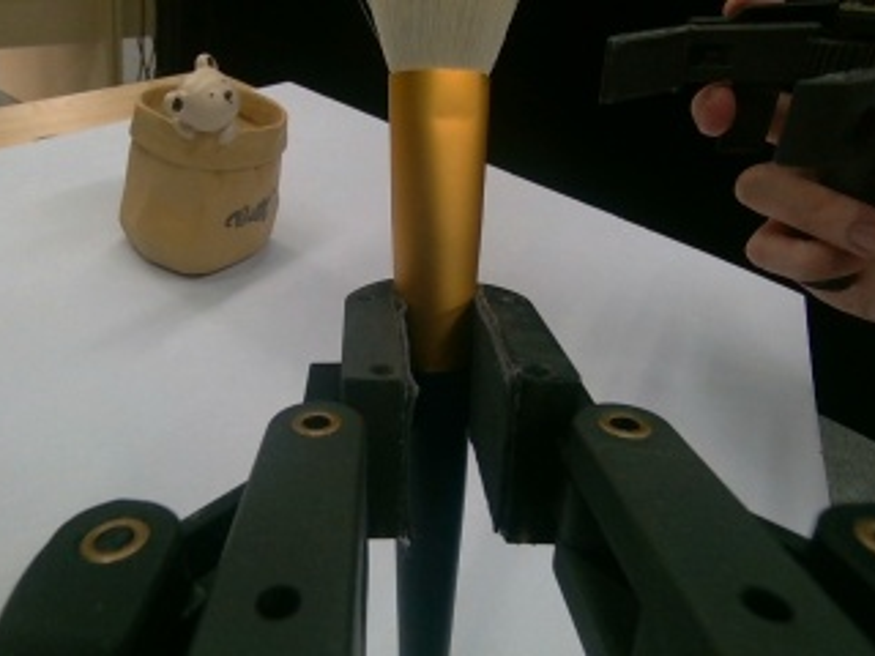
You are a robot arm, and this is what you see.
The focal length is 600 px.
If the hand sits mid-frame, which side of it, left or right, has less room to spare because of the cup?
Left.
Before grasping, the arm should get the cup into the image centre. Should the camera yaw right or left?
Left.
